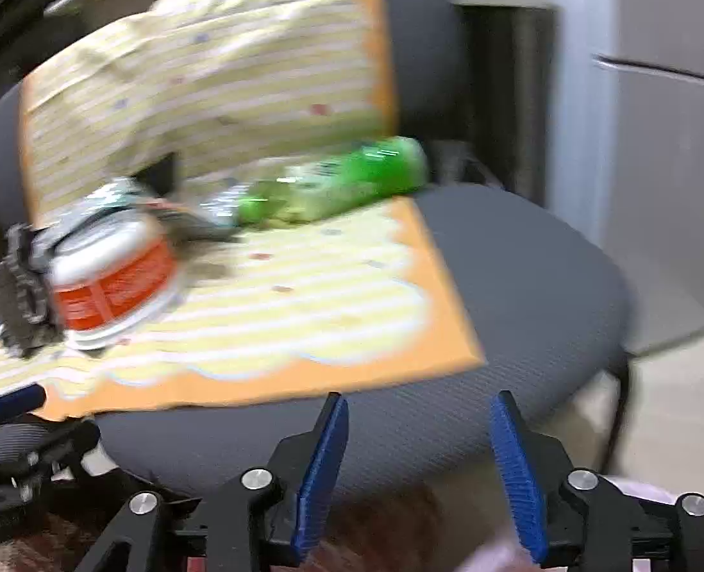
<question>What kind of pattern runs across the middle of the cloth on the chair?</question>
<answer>Yellow and white stripes</answer>
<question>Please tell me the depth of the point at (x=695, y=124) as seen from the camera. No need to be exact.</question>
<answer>The distance between the lens and the point at (x=695, y=124) is 40 cm.</answer>
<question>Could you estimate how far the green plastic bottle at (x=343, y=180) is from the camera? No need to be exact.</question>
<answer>The estimated depth of the green plastic bottle at (x=343, y=180) from the camera is 43 cm.</answer>
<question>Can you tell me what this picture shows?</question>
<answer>A gripper with blue-lined fingers is in front of a dark grey chair draped with a patterned cloth, with a green bottle, a white and orange-red tub and some other items resting on it.</answer>
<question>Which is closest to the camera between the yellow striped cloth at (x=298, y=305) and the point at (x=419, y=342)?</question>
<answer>Between the yellow striped cloth at (x=298, y=305) and the point at (x=419, y=342), the one that comes first in depth is the point at (x=419, y=342).</answer>
